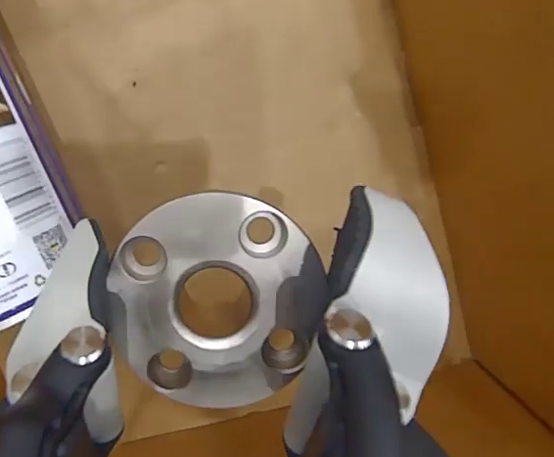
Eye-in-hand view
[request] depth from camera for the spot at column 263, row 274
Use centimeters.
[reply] 11.8 centimetres
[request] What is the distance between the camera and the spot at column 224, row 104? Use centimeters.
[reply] 19.5 centimetres
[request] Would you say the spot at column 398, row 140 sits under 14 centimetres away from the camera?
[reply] no
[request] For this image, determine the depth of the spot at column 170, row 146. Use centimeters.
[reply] 19.6 centimetres
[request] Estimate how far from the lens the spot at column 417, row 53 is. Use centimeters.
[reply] 18.7 centimetres
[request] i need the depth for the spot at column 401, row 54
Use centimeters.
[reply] 19.8 centimetres
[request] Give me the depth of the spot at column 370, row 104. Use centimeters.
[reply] 20.2 centimetres
